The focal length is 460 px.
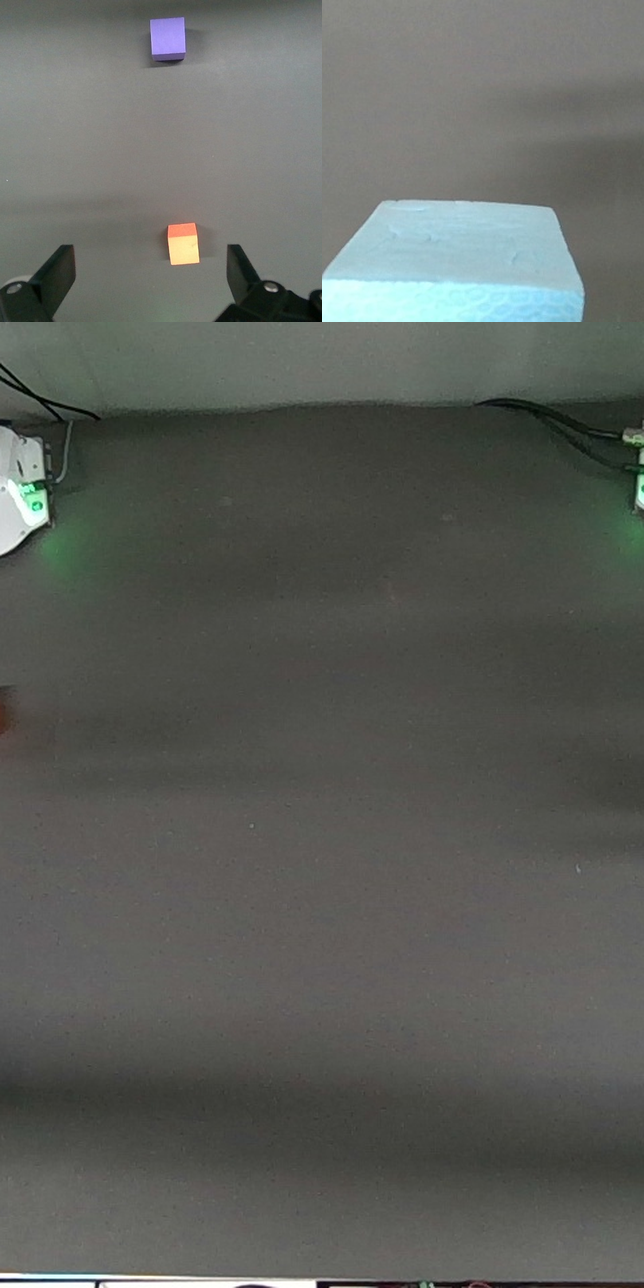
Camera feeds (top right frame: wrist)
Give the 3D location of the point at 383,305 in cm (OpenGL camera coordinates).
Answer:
(-2.4, -3.4, -10.9)

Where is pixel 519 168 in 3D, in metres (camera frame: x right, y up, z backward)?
(0.038, -0.008, -0.464)

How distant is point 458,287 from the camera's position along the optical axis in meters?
0.109

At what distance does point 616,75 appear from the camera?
1.404ft

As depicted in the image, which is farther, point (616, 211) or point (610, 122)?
point (616, 211)

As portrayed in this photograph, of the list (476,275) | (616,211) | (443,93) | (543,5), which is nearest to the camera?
(476,275)

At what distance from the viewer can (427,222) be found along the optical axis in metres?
0.144

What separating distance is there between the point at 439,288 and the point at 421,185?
0.369 metres

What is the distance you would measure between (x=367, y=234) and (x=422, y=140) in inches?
12.89

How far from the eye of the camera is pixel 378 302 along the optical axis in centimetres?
10.9

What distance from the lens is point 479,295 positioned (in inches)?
4.29

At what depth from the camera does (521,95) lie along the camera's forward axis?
17.25 inches

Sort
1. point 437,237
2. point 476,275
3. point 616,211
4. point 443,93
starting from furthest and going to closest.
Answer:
point 616,211 > point 443,93 > point 437,237 > point 476,275

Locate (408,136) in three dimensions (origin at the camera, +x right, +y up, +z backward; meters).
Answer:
(-0.074, 0.024, -0.457)

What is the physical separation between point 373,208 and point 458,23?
21.1cm

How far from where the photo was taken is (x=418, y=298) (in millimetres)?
109

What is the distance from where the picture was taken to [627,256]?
495mm

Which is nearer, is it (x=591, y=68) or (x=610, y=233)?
(x=591, y=68)

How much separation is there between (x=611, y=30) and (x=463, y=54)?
0.139 metres

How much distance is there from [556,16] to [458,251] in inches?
13.14

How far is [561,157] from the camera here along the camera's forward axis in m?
0.458

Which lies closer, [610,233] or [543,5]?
[543,5]
